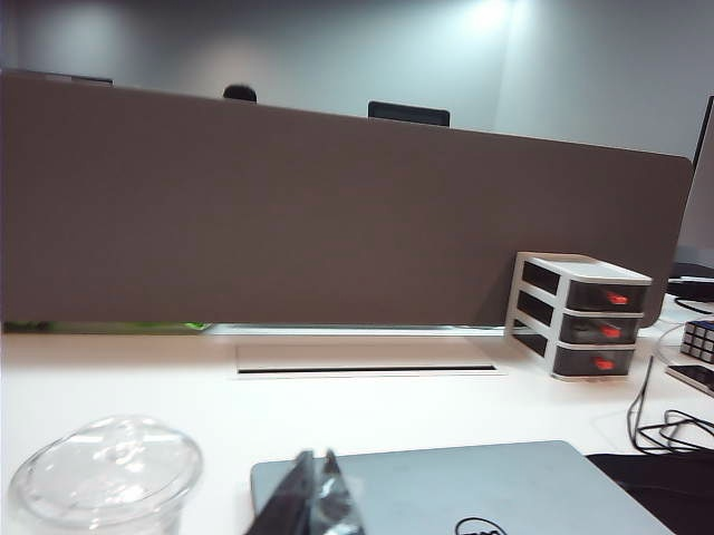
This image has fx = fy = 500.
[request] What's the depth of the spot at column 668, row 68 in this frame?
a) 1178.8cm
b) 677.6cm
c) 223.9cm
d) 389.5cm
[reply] c) 223.9cm
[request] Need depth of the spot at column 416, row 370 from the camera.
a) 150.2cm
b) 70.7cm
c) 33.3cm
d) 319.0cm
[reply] b) 70.7cm
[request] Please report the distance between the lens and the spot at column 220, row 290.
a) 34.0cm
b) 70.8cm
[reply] b) 70.8cm
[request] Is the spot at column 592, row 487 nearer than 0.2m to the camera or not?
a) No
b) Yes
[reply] a) No
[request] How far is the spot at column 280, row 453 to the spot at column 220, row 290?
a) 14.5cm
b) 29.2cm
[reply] b) 29.2cm
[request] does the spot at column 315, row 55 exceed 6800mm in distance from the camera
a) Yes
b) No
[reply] b) No
